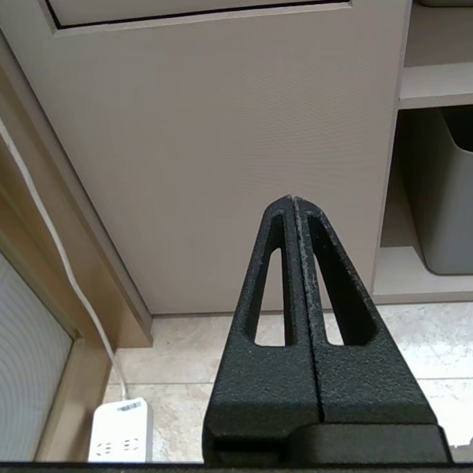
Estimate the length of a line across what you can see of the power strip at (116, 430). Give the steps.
Physical size ≈ 10.0 cm
Edges: (91, 430), (152, 430)
Size in pixels = 152 − 91 = 61 px
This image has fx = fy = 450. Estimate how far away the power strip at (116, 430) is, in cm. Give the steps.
Depth = focal length × physical size ÷ size in pixels = 450 × 10.0 ÷ 61 = 73.8 cm
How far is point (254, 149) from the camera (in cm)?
56.5
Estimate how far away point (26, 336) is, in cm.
62.7
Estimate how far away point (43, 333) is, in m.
0.670
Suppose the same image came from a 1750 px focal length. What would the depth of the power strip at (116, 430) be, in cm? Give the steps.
Depth = focal length × physical size ÷ size in pixels = 1750 × 10.0 ÷ 61 = 286.9 cm
